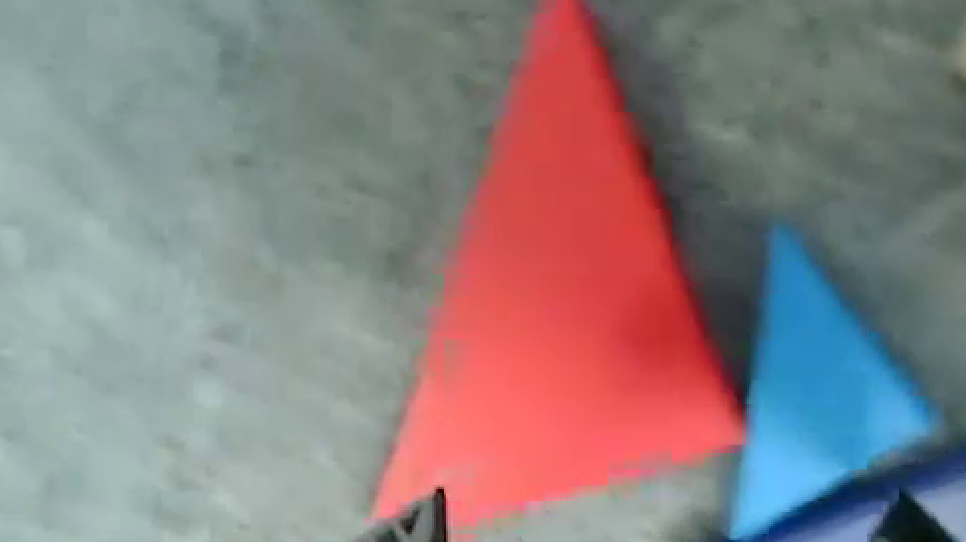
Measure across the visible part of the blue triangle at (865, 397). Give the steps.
Physical span ≈ 2.6 cm
Edges: (749, 381), (931, 407)
Apparent span = √((931 − 749)² + (407 − 381)²) = 184 px
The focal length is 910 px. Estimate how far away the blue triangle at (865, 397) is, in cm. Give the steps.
Distance = focal length × physical span ÷ apparent span = 910 × 2.6 ÷ 184 = 12.9 cm
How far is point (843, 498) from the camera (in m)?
0.15
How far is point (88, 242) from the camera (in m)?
0.17
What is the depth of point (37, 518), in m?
0.20
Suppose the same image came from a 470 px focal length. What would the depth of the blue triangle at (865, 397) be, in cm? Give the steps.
Distance = focal length × physical span ÷ apparent span = 470 × 2.6 ÷ 184 = 6.6 cm
